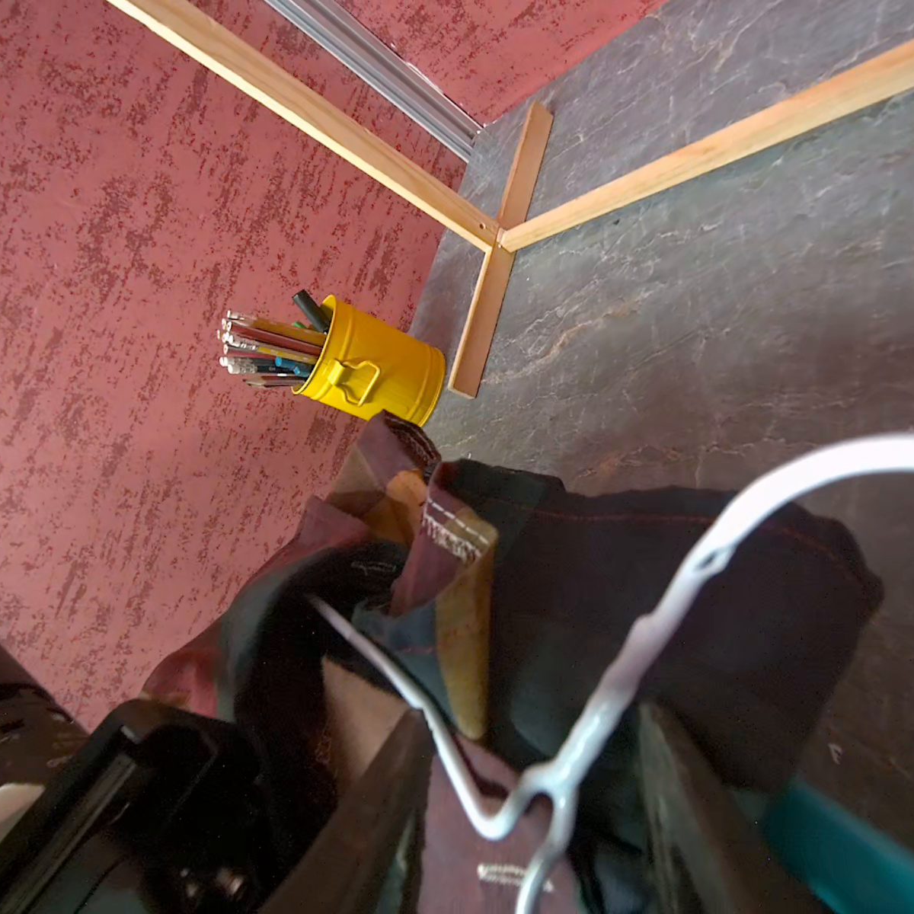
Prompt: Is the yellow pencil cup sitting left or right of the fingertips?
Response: left

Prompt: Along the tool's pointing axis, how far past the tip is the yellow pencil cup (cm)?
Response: 37.6

